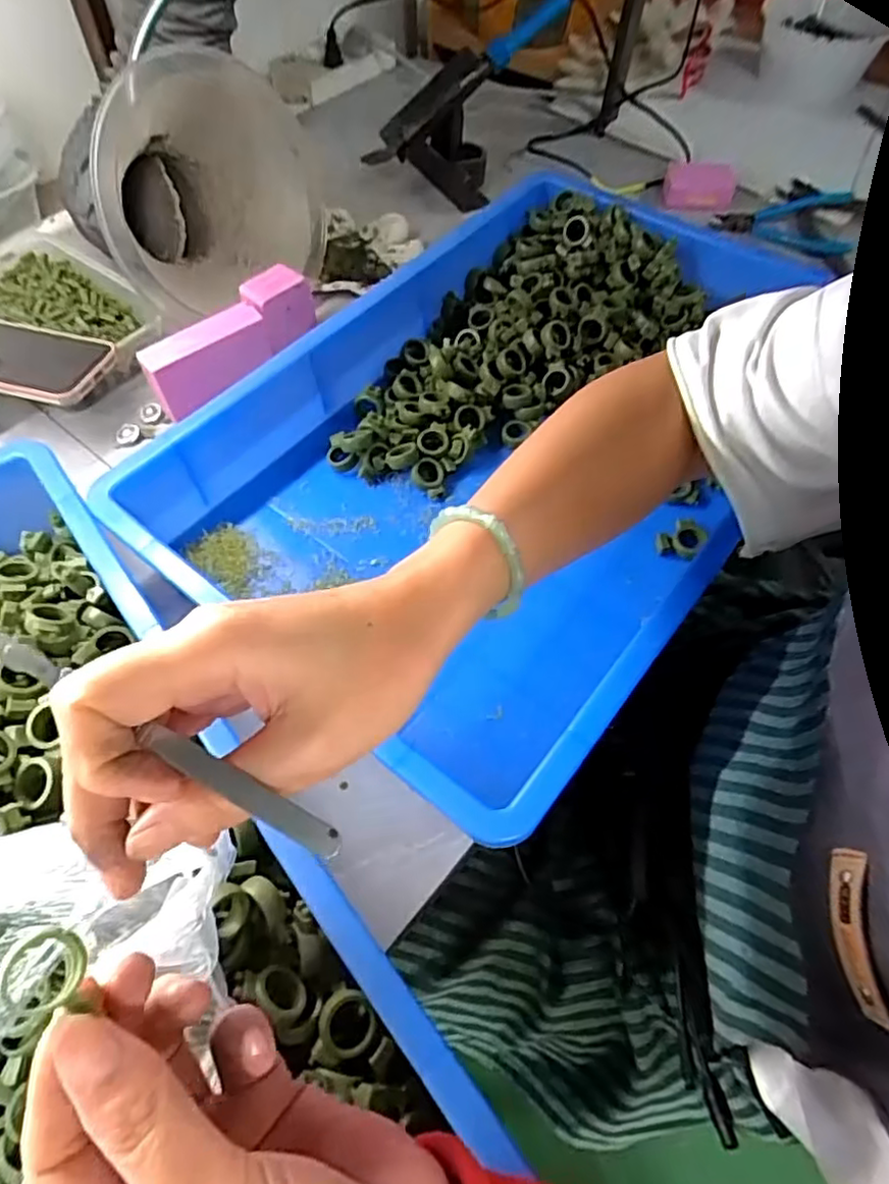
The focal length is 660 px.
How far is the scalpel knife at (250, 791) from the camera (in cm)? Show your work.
Edges: (140, 728), (337, 849)
Actual size across the line of sight ≈ 7.0 cm
Size in the image = √((337 − 140)² + (849 − 728)²) = 231 px
Distance = focal length × actual size ÷ size in the image = 660 × 7.0 ÷ 231 = 20.0 cm
